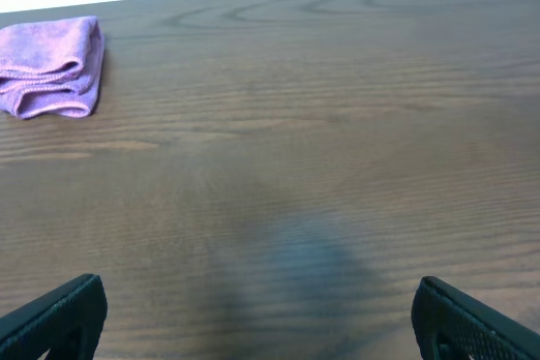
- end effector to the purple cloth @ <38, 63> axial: 27 cm
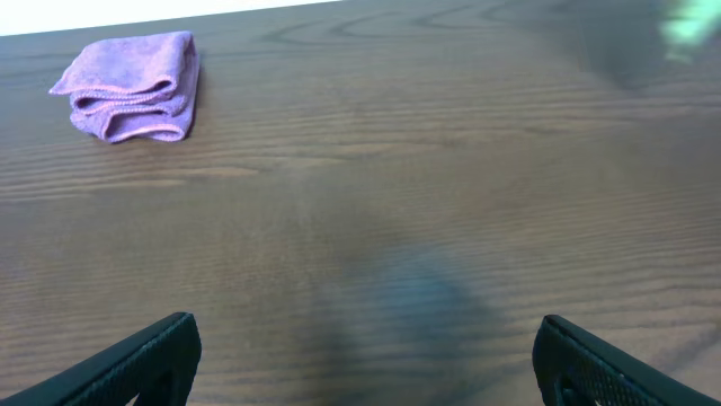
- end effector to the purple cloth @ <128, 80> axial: 28 cm
